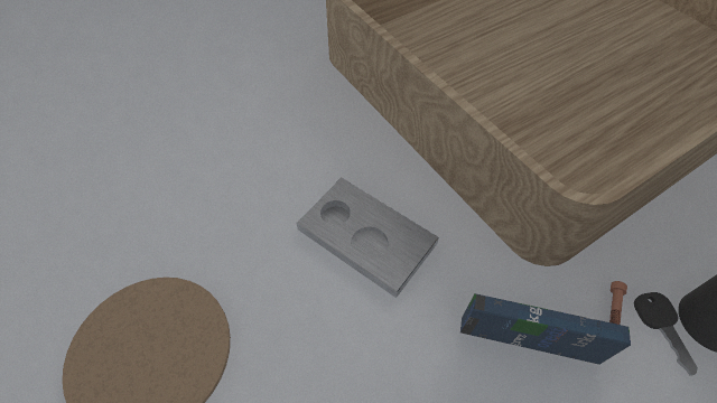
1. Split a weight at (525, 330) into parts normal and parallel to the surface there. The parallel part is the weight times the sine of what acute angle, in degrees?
90°
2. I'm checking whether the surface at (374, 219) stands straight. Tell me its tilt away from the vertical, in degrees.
90°
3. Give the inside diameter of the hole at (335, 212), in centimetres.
2.1 centimetres
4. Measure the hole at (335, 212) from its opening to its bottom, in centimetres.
0.8 centimetres
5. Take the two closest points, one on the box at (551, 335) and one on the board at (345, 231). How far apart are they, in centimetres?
4.0 centimetres
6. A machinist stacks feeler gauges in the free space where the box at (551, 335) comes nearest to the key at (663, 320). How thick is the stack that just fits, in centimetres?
3.7 centimetres
